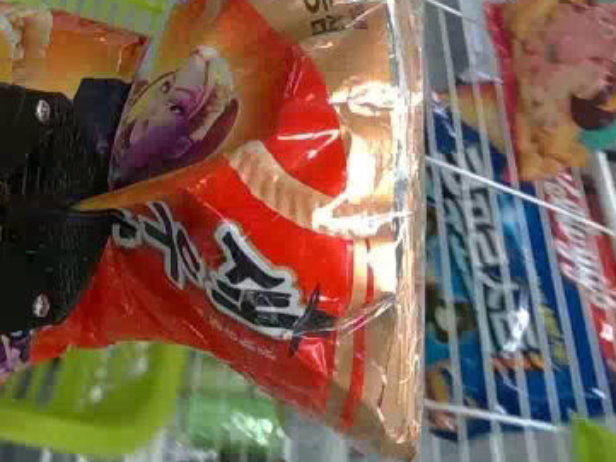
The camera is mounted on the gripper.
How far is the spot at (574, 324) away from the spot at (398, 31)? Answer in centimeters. 34.7 cm.
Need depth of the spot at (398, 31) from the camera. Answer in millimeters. 170 mm.
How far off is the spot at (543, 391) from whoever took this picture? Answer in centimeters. 44.1 cm.
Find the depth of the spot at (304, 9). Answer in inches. 6.8 in.
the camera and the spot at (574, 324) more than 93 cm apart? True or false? False.
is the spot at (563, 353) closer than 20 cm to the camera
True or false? False.
